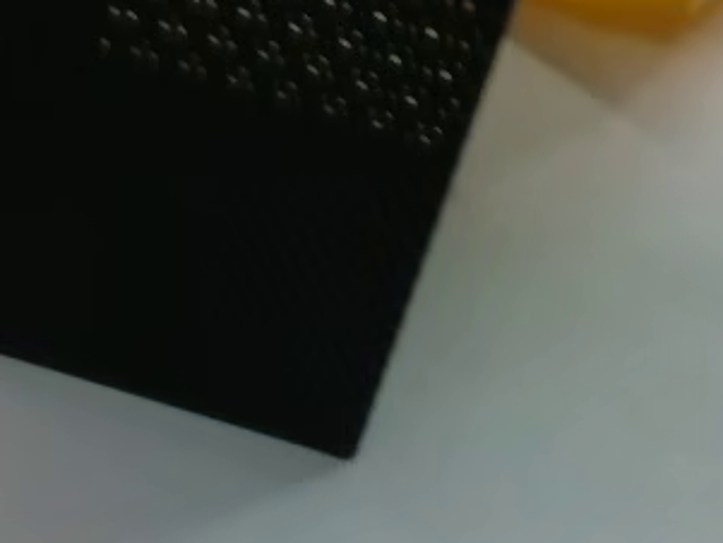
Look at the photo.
the holder at pixel 243,123 camera distance: 195 mm.
the surface at 510,541 camera distance: 248 mm.
the surface at 625,505 camera distance: 257 mm.
the surface at 546,488 camera distance: 256 mm.
